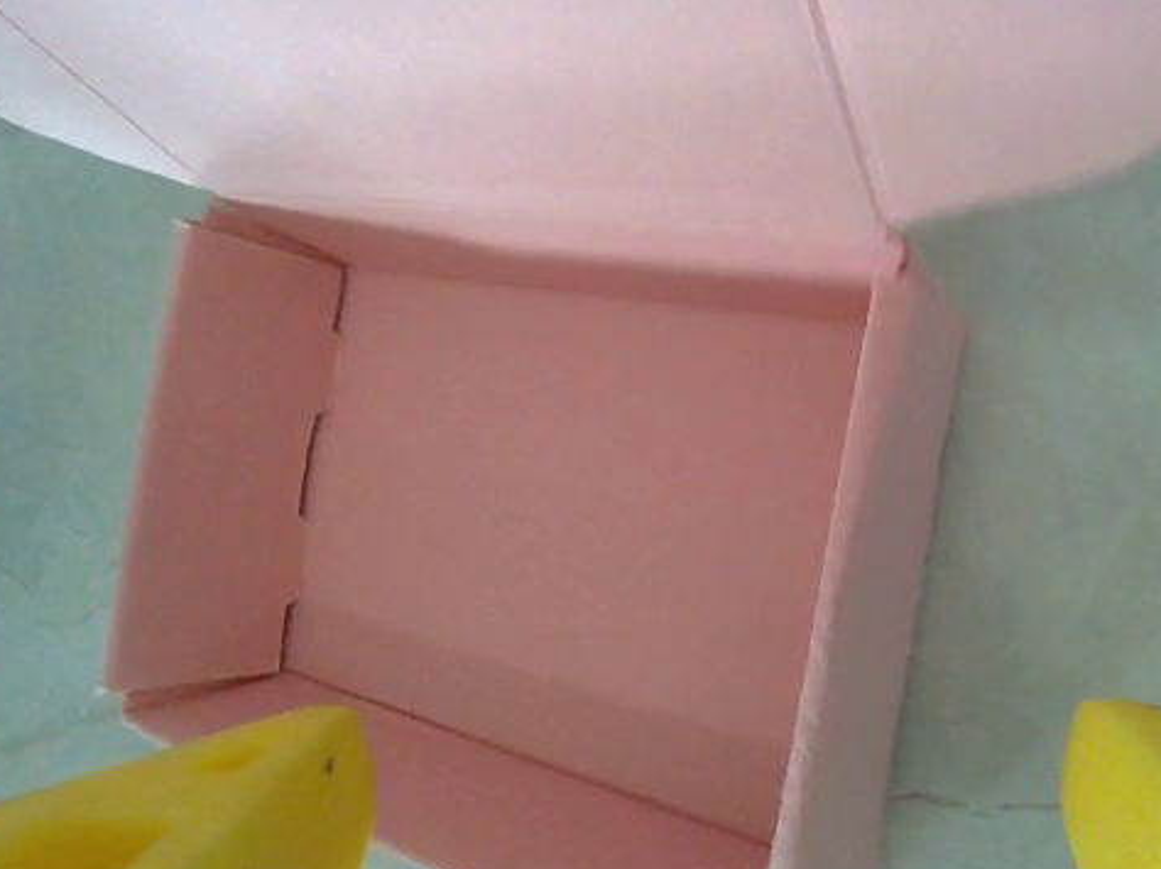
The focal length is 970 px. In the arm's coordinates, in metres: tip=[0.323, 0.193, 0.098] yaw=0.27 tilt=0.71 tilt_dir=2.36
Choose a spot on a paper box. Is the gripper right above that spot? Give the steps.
Paper box: pixel (571, 106)
Going straight down, the gripper lands at: (843, 685)
Gap right in the picture ≈ -0.025 m
Gap up in the picture ≈ 0.076 m
Picture right, in the arm's axes = (cos(yaw), sin(yaw)) = (cos(0.27), sin(0.27)) = (0.964, 0.267)
Picture up, in the arm's axes = (-sin(yaw), cos(yaw)) = (-0.267, 0.964)
Move = gap right × picture right + gap up × picture up = -0.025 × (0.964, 0.267) + 0.076 × (-0.267, 0.964) = (-0.044, 0.067) m
Goal = tip + move = (0.323, 0.193) + (-0.044, 0.067) = (0.279, 0.260) m
Distance to move = √((-0.044)² + 0.067²) = 0.080 m
Lined up (within 0.02 m)? 0.080 ≥ 0.02, so no
